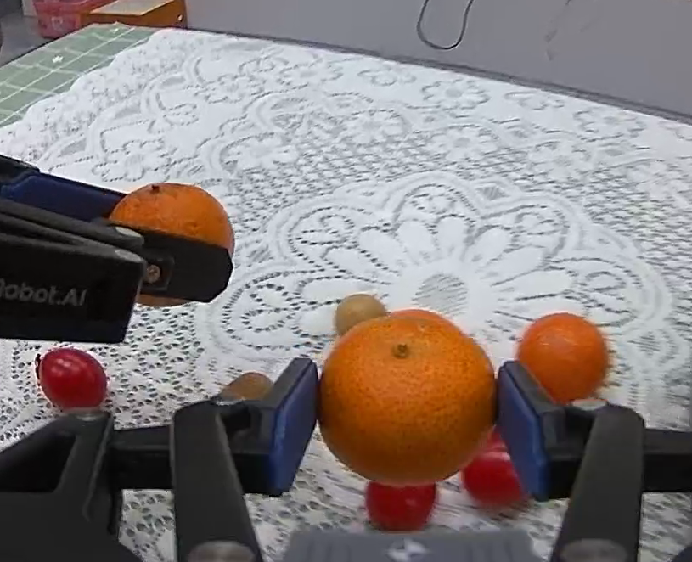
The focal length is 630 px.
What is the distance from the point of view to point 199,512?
7.1 cm

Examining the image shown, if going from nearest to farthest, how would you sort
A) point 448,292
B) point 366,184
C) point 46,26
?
point 448,292
point 366,184
point 46,26

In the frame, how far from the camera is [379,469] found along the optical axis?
0.14m

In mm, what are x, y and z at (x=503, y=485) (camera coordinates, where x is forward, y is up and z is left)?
(229, -79, -58)

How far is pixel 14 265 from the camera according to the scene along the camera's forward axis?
0.336 feet

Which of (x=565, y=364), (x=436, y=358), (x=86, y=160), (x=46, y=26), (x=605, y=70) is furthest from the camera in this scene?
(x=46, y=26)

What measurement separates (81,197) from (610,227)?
0.32m

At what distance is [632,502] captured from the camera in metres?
0.07

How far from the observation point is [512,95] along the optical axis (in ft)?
1.76

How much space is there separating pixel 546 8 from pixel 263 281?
53.77 inches

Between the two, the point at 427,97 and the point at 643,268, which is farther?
the point at 427,97

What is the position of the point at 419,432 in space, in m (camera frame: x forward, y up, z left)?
(0.137, -0.033, -0.016)

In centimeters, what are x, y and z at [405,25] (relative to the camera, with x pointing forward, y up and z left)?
(162.0, 68.8, -15.3)

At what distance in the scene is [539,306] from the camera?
1.088ft

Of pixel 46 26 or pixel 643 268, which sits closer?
pixel 643 268

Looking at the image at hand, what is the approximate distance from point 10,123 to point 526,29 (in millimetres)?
1311

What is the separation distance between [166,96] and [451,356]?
0.49 meters

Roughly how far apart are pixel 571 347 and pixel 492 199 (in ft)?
0.56

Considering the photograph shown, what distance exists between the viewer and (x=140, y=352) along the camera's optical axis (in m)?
0.32

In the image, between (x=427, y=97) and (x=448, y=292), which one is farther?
(x=427, y=97)

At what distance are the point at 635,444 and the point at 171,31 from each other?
0.74m

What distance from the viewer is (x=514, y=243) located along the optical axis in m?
0.38

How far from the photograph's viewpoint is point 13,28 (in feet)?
7.18
